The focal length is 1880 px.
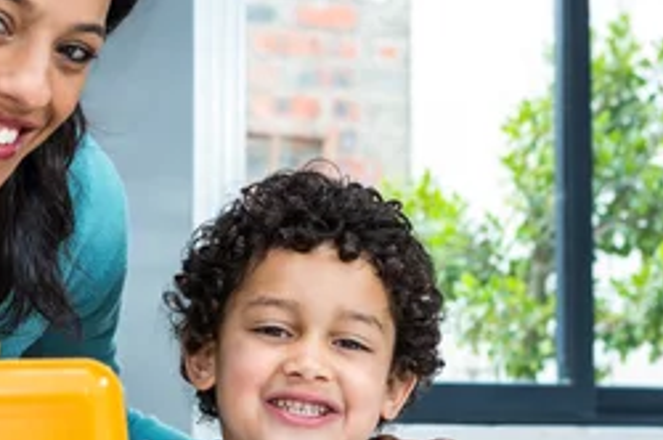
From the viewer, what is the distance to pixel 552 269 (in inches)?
138

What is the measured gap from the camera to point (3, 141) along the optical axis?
4.61 feet

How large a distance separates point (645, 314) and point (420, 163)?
1.68ft

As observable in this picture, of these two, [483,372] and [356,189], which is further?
[483,372]

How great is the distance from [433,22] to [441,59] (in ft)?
0.23

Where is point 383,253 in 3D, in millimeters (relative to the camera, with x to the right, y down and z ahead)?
(42, 28, 1568)

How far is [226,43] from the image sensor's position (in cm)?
254

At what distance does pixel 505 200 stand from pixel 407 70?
1.00 ft

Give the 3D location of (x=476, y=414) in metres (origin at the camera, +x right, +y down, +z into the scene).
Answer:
(0.25, 0.34, 3.33)

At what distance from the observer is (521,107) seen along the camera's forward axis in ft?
11.6

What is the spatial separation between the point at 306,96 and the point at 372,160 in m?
0.22

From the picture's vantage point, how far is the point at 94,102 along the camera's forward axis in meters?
2.69

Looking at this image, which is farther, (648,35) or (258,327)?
(648,35)

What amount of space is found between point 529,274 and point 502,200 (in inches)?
5.7

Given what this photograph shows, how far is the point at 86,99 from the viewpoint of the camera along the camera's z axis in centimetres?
273

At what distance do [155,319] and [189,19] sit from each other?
0.41 metres

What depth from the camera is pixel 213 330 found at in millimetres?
1612

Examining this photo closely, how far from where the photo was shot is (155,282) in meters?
2.55

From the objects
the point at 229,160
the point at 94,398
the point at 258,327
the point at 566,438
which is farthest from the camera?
the point at 566,438

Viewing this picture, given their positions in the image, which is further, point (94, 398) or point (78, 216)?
point (78, 216)

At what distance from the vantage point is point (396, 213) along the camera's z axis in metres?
1.67

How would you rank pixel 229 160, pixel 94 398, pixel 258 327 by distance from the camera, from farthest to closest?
pixel 229 160 → pixel 258 327 → pixel 94 398

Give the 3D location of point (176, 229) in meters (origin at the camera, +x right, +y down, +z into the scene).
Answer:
(-0.21, 0.01, 2.50)
